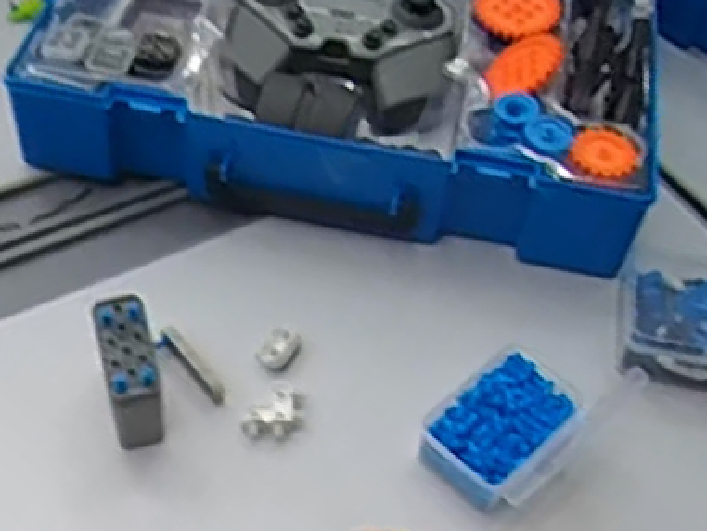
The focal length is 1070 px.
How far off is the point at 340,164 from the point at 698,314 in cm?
20.1

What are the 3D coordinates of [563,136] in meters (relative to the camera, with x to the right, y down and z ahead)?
(0.112, -0.069, 0.582)

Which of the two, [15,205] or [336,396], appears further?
[15,205]

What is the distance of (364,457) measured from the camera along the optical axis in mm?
527

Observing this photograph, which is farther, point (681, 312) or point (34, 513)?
point (681, 312)

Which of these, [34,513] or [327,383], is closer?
[34,513]

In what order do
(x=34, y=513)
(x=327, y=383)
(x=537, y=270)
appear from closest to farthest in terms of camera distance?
1. (x=34, y=513)
2. (x=327, y=383)
3. (x=537, y=270)

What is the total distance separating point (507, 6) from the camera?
2.135 feet

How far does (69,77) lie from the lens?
1.940 ft

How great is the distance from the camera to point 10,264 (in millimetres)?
599

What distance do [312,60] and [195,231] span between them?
0.130 m

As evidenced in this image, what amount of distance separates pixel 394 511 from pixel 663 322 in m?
0.171

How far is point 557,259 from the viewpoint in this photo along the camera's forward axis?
596 mm

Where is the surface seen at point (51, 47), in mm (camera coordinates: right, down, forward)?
(-172, -124, 597)

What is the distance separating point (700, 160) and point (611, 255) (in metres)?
0.124

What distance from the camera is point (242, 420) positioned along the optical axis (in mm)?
529

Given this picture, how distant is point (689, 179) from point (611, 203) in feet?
0.403

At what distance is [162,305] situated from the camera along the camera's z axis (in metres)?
0.552

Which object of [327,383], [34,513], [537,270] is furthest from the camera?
[537,270]

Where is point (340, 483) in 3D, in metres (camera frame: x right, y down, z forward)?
(-0.006, 0.104, 0.520)

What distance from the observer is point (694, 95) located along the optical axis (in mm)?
708

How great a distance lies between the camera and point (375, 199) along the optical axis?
58.9 cm

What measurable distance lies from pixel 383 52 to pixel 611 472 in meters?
0.282
